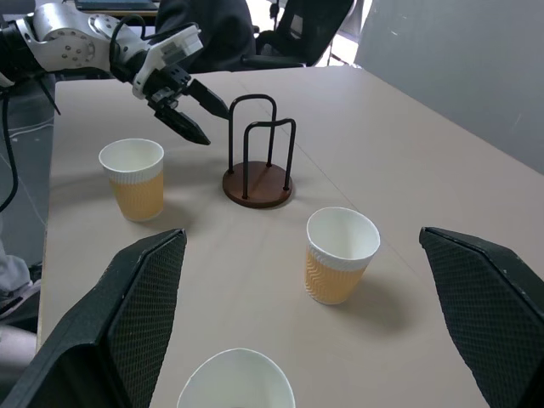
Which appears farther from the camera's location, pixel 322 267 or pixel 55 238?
pixel 55 238

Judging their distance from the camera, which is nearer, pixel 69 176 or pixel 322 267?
pixel 322 267

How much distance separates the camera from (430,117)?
2.570 ft

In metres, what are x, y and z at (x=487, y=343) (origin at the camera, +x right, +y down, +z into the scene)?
(0.048, 0.031, 0.073)

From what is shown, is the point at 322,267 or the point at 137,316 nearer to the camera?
the point at 137,316

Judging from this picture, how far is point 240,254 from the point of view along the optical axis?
15.88 inches

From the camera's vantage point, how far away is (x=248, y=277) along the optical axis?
379 mm

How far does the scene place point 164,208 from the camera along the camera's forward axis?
45.1 centimetres

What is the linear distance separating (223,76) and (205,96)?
0.404 m

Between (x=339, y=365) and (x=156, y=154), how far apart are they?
305 millimetres

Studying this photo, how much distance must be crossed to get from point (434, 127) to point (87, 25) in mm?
690

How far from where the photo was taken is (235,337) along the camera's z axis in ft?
1.063

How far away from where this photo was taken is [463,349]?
0.083 metres

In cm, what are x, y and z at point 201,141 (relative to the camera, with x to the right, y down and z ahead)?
(-9.2, -8.8, 46.7)

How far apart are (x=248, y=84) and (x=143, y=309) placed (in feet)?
2.649

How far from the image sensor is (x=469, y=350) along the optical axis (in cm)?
8.0

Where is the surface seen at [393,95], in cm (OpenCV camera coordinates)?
(32.7, -28.2, 86.1)

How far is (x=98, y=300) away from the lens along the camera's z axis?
2.53 inches

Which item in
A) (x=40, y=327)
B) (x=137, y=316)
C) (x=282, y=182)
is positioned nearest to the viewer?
(x=137, y=316)

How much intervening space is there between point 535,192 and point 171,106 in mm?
620

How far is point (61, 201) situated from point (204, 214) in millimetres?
191

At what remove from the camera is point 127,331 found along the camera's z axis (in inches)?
2.52

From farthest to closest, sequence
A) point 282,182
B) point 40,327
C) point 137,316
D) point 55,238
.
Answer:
point 282,182
point 55,238
point 40,327
point 137,316
